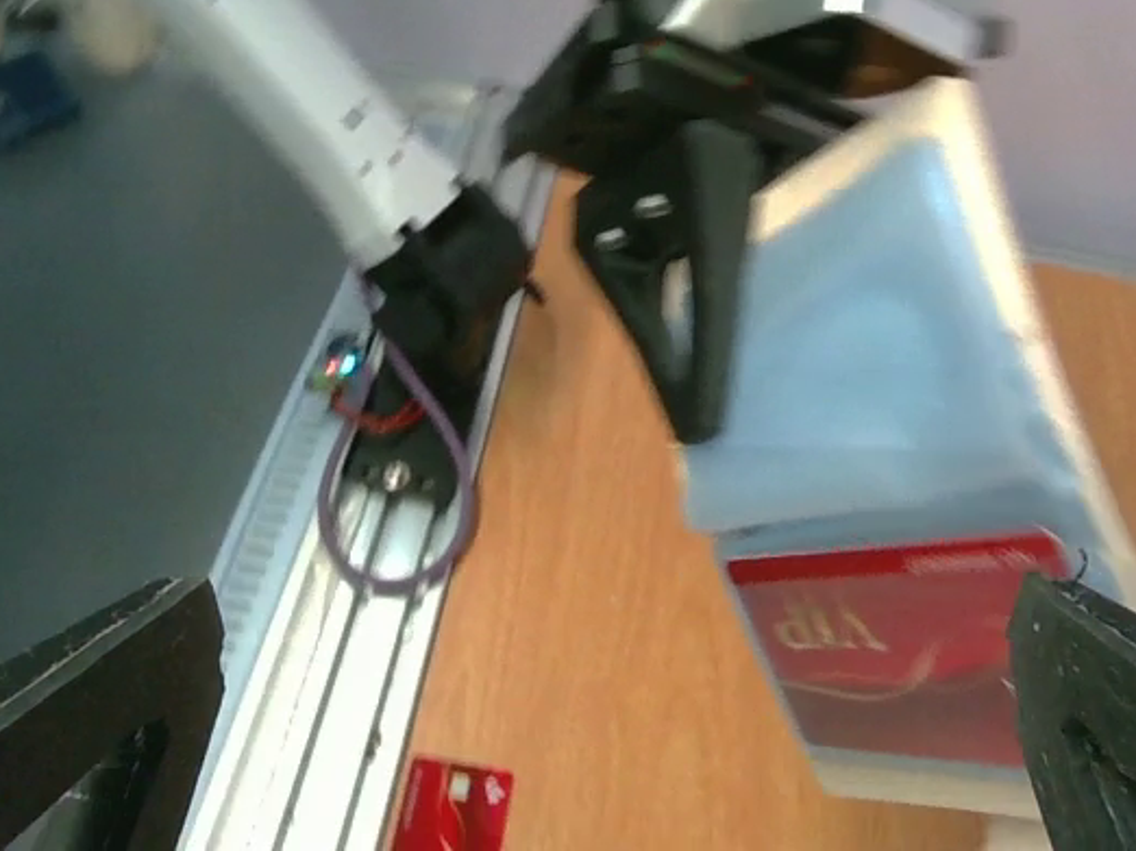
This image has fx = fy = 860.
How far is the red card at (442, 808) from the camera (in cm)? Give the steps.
Actual span ≈ 5.3 cm
Opposite edges: (404, 802), (506, 820)
Apparent span = √((506 − 404)² + (820 − 802)²) = 104 px
Depth = focal length × actual span ÷ apparent span = 860 × 5.3 ÷ 104 = 43.8 cm
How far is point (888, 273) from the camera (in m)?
0.184
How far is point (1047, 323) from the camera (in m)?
0.702
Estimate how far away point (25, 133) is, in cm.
66.6
